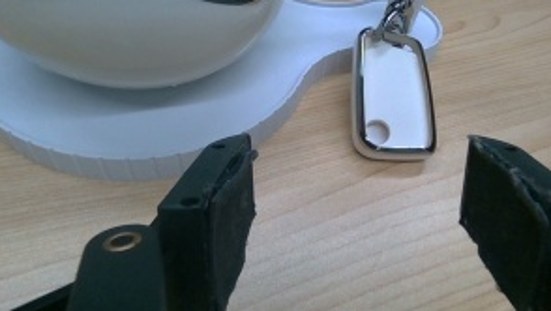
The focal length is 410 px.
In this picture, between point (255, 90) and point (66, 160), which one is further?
point (255, 90)

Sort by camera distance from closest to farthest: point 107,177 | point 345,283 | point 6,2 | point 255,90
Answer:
point 6,2 → point 345,283 → point 107,177 → point 255,90

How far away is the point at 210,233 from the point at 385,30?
6.58 inches

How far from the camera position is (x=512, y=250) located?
0.077 meters

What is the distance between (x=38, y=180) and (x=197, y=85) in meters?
0.079

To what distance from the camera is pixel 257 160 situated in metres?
0.194

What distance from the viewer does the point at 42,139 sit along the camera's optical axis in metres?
0.177

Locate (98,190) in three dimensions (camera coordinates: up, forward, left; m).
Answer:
(-0.014, 0.180, 0.074)

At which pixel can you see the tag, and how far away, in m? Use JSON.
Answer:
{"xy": [394, 94], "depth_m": 0.196}

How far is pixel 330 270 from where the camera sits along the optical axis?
163 mm

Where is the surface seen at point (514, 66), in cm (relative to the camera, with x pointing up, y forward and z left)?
(5.9, 25.1, -15.8)

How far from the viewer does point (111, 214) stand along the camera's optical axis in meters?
0.173

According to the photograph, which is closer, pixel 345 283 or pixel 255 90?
pixel 345 283

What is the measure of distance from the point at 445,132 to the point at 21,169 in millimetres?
202

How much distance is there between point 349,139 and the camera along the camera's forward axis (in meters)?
0.205

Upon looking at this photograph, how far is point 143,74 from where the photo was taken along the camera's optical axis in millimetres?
163

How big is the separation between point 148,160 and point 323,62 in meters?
0.107

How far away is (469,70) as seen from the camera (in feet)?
0.806
